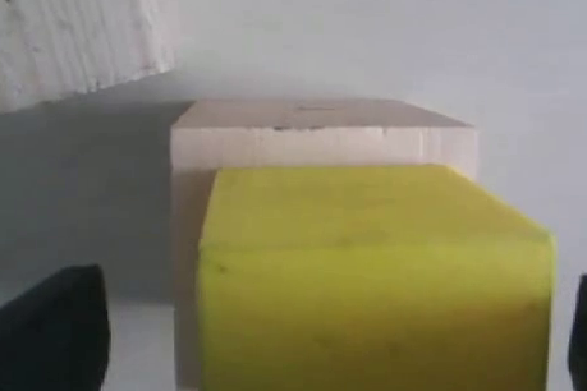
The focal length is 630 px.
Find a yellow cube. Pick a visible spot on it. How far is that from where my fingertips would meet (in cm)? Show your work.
Where the fingertips would meet: at (350, 316), depth ≈ 12.0 cm
Yellow cube: at (374, 298), depth ≈ 10.1 cm
Ahead = object depth - fingertip depth = 10.1 - 12.0 = -1.9 cm
Right of the fingertips ≈ 0.3 cm
Down from the fingertips ≈ -0.8 cm
Total distance = √(ahead² + right² + down²) = √((-1.9)² + 0.3² + (-0.8)²) = 2.1 cm
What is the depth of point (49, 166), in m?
0.226
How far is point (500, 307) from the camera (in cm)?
10.4
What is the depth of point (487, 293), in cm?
10.3
